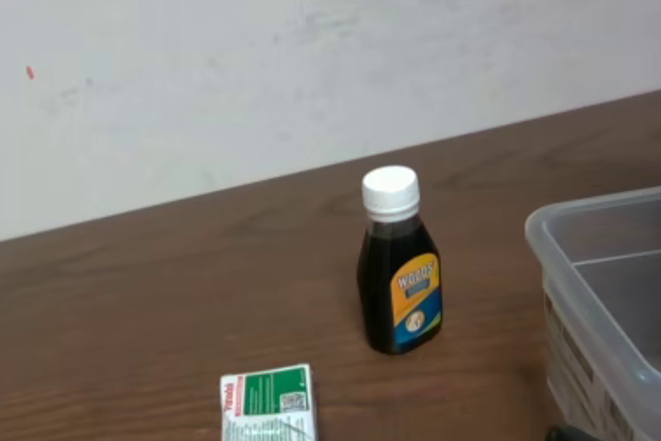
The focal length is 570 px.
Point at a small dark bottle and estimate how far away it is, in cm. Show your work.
Position in the image: (399, 256)
Opposite edges: (360, 262), (440, 257)
Size in pixels = √((440 - 360)² + (262 - 257)²) = 80 px
Actual size ≈ 4.5 cm
Depth = focal length · actual size / size in pixels = 570 · 4.5 / 80 = 32.1 cm
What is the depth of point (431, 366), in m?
0.335
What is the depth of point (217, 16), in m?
0.535
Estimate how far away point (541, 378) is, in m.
0.308
